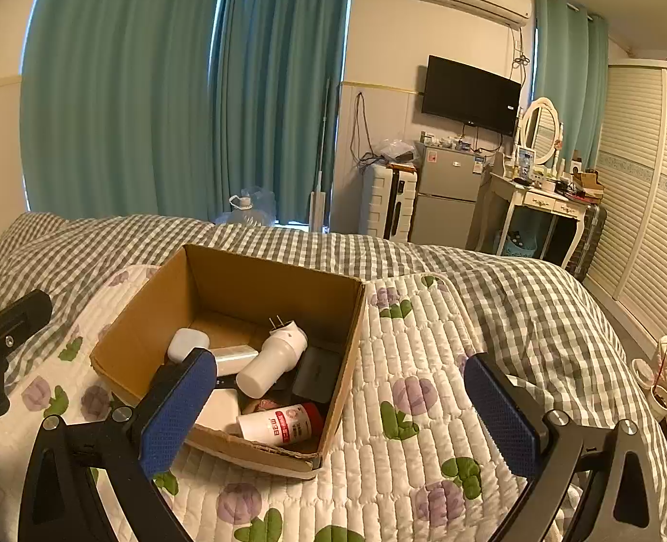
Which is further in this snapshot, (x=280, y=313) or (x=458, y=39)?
(x=458, y=39)

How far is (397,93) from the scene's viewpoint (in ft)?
5.738

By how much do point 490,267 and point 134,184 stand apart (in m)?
1.468

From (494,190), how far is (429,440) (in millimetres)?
2027

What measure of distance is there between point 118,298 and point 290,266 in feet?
0.931

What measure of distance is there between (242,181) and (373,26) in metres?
1.525

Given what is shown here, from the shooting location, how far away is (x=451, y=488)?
0.182m

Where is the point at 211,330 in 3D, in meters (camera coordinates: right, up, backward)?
(-0.159, -0.077, -0.361)

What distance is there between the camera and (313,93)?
71.83 inches

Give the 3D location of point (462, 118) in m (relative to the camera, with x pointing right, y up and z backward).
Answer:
(0.891, 1.062, -1.735)

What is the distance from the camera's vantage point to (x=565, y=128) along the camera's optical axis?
159.5cm

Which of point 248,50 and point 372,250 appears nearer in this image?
point 372,250

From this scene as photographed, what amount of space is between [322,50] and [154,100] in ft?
3.954

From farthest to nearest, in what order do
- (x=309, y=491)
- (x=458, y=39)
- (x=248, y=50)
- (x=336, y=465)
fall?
(x=248, y=50)
(x=458, y=39)
(x=336, y=465)
(x=309, y=491)

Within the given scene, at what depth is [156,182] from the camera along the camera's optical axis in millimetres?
1342

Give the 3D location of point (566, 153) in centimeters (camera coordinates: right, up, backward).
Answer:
(184.9, 93.1, -168.9)

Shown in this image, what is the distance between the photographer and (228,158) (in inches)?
80.71

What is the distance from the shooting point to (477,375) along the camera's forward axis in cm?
8.7

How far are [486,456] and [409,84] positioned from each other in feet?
6.979

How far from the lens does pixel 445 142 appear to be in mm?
1664

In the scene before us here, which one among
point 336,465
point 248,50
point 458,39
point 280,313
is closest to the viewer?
point 336,465

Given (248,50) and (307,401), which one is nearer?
(307,401)

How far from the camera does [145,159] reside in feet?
3.923
